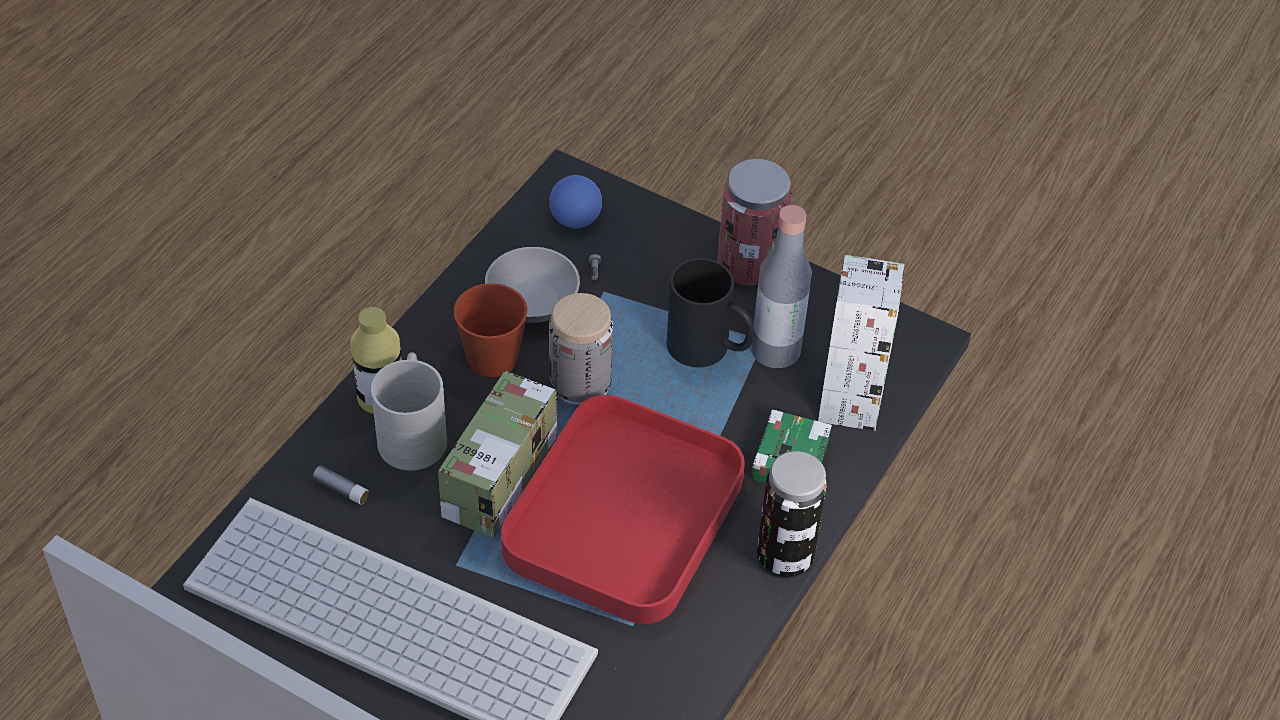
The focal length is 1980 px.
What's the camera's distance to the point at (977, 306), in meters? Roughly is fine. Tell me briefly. Estimated at 3.4 m.
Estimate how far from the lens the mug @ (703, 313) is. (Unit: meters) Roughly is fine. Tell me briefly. About 2.3 m from the camera.
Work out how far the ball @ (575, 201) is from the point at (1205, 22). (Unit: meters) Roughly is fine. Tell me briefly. 2.0 m or so.
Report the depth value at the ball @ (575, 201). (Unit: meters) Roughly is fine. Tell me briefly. Its depth is about 2.5 m.
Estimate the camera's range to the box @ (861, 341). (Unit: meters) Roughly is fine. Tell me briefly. Estimated at 2.2 m.
